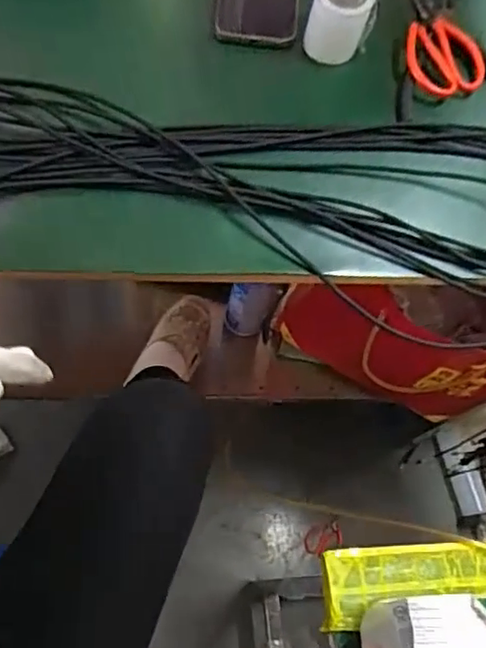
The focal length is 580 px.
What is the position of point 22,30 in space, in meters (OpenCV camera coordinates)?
(-0.248, -0.318, 0.683)

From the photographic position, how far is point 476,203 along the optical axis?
22.26 inches

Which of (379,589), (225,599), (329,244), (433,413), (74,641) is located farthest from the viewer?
(225,599)

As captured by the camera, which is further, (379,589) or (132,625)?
(379,589)

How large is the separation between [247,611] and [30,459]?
556 millimetres

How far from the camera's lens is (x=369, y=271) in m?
0.529

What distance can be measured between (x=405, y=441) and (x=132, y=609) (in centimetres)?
90.7

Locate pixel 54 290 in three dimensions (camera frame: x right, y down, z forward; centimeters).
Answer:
(-28.2, -4.8, 85.6)

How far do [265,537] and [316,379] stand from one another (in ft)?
1.413

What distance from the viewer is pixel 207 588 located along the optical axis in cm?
114.2

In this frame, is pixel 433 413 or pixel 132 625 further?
pixel 433 413

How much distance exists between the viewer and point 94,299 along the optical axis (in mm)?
881

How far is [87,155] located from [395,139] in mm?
276

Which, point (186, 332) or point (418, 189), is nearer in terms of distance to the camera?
point (418, 189)

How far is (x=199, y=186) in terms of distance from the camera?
536 mm

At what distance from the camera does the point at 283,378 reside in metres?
0.979

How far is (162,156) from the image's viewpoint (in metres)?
0.543

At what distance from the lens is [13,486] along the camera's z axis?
1.137 metres

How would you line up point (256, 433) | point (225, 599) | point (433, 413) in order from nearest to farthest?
point (433, 413) < point (225, 599) < point (256, 433)

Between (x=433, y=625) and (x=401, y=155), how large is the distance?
1.334ft

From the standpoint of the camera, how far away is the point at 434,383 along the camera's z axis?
79.6 centimetres

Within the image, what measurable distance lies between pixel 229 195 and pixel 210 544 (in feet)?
2.850

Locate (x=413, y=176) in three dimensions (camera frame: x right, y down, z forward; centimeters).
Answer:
(14.6, -12.4, 57.4)
